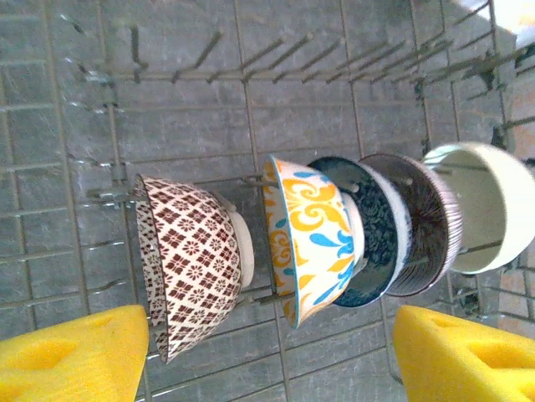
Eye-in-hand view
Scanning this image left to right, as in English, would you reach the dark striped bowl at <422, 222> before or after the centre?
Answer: after
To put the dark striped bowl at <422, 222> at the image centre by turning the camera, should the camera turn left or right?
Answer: right
